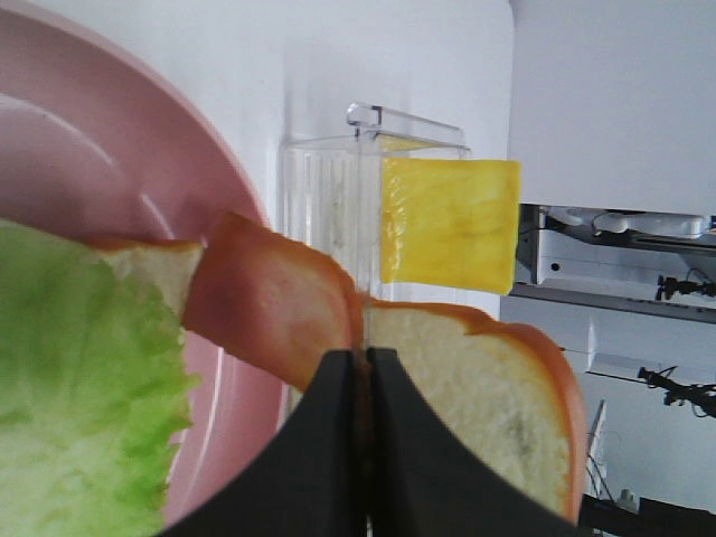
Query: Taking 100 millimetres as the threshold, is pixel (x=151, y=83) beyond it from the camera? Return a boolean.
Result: True
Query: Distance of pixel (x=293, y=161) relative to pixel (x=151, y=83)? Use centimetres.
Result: 11 centimetres
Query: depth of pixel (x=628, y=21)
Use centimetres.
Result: 55 centimetres
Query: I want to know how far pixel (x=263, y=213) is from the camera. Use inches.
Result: 8 inches
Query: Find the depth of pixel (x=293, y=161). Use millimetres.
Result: 265 millimetres
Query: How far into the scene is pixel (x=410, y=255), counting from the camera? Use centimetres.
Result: 35 centimetres
